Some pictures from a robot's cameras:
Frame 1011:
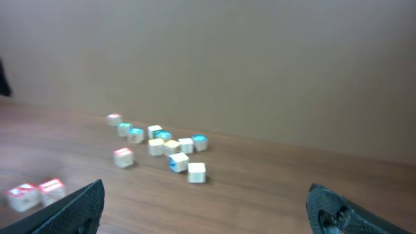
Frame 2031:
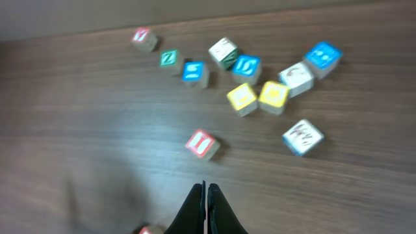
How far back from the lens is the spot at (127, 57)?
42.0 centimeters
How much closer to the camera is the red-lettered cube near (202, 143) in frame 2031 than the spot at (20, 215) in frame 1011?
4.8 centimeters
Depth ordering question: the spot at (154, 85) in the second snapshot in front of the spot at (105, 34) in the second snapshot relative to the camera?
yes
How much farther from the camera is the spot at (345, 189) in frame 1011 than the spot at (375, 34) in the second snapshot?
15.5 centimeters
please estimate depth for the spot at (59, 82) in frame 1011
74.2 centimeters
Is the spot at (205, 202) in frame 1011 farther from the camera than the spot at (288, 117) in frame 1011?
no
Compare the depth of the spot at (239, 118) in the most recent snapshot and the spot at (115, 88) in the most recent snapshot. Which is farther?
the spot at (115, 88) in the most recent snapshot
